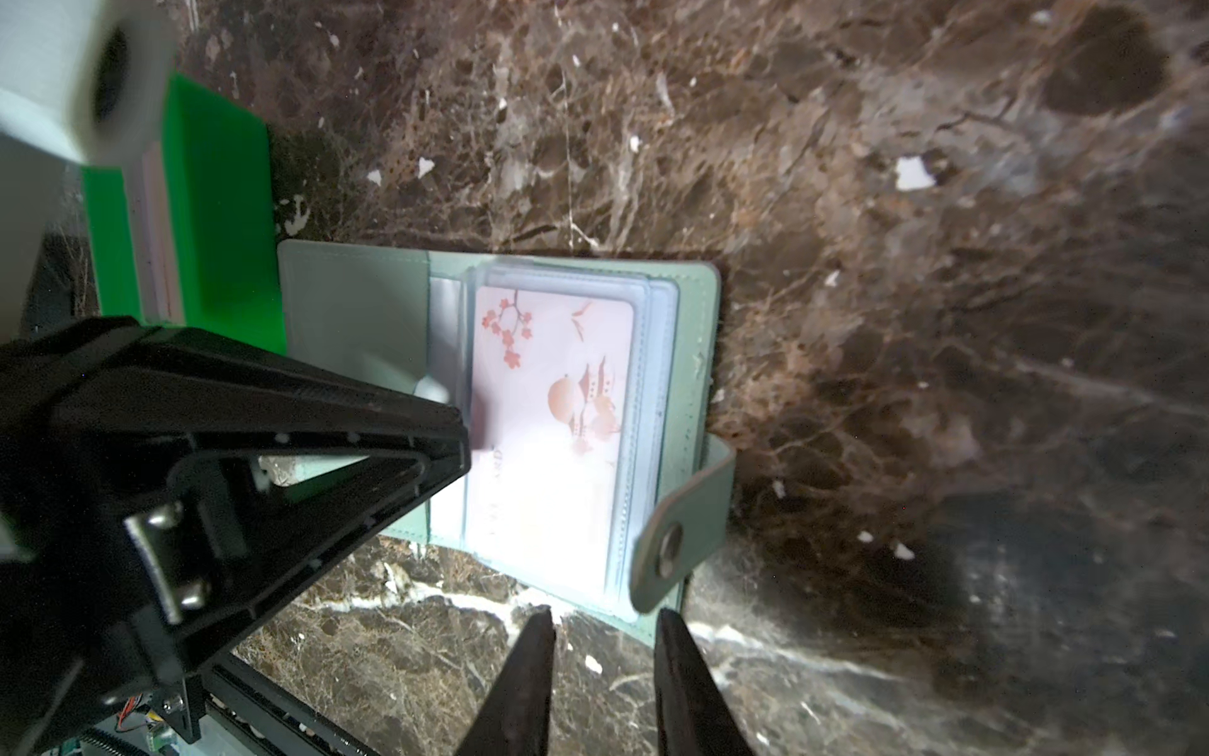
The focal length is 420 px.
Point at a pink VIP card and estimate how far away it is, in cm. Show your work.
Pixel: (551, 342)
Edge pixels: (525, 576), (556, 294)
Apparent size = √((556 - 525)² + (576 - 294)²) = 284 px
True size ≈ 9.0 cm
Depth = focal length × true size / apparent size = 420 × 9.0 / 284 = 13.3 cm
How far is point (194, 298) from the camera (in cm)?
17.3
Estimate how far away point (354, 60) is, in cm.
16.5
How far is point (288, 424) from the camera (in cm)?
10.0
